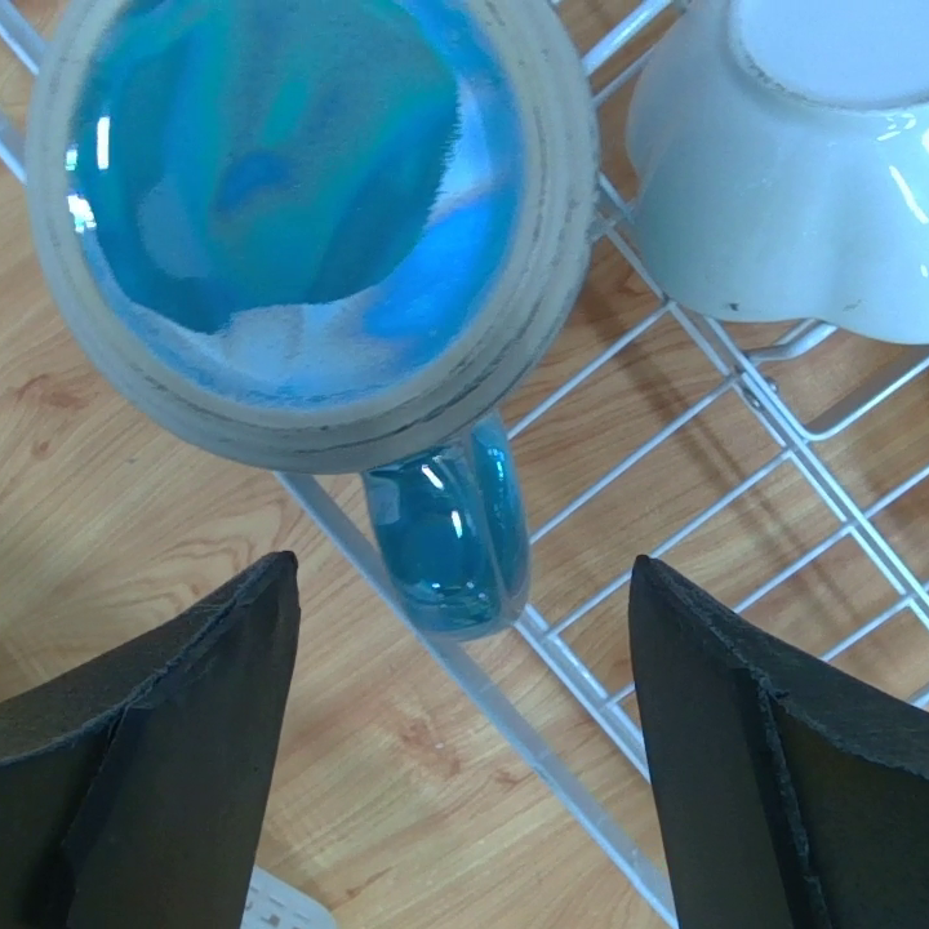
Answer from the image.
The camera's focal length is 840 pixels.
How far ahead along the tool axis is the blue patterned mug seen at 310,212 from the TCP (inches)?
0.8in

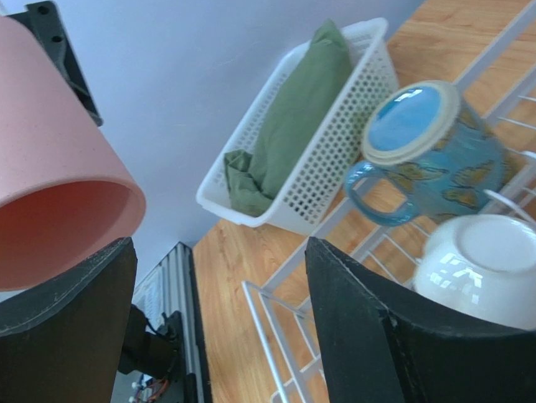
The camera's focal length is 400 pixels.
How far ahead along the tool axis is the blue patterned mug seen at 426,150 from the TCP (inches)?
5.3in

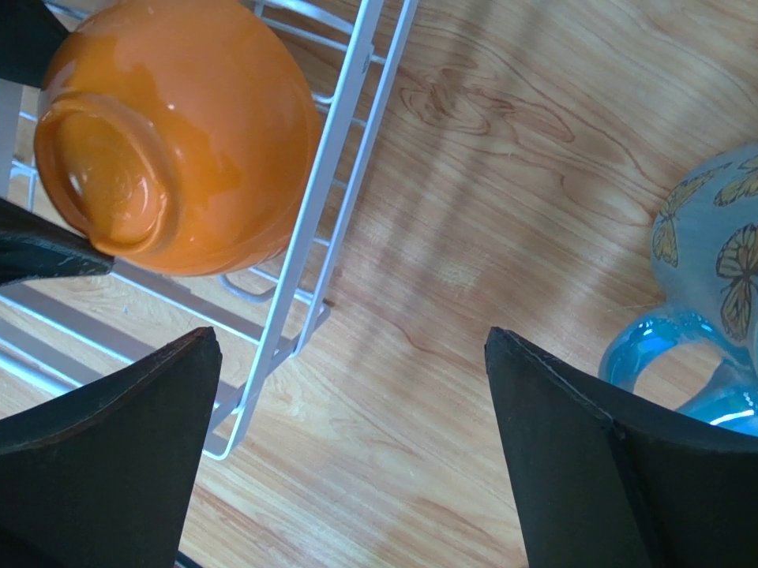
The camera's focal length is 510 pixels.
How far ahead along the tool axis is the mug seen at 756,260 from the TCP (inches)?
0.3in

